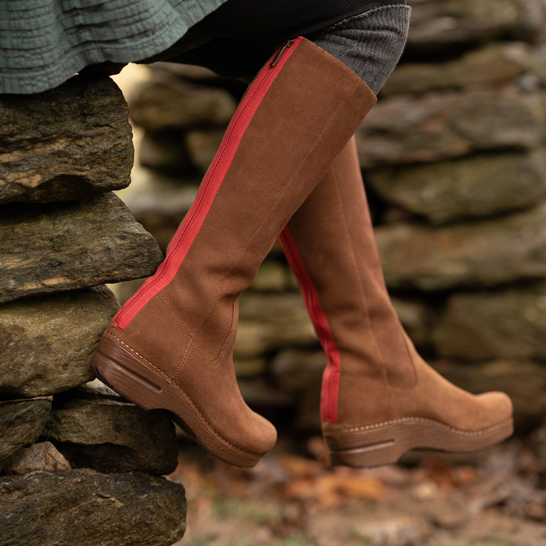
How long is the brown suede boot at column 230, row 250 physically?
Options: 97.1 cm | 47.2 cm
Answer:
47.2 cm
Before I go further, how long is the red zipper tape at column 205, row 189?
Options: 20.1 cm | 41.3 cm
Answer:
41.3 cm
Next: overall length of the boot sole at column 406, row 440.
Options: 48.5 cm | 27.1 cm
Answer:
27.1 cm
What's the length of the vector from the boot sole at column 406, row 440 to the red zipper tape at column 205, row 189?
Options: 28.2 cm | 49.8 cm | 16.0 cm
Answer:
49.8 cm
Of the boot sole at column 406, row 440 and the brown suede boot at column 230, row 250, which is a longer way from the camera?
Options: the brown suede boot | the boot sole
Answer:
the boot sole
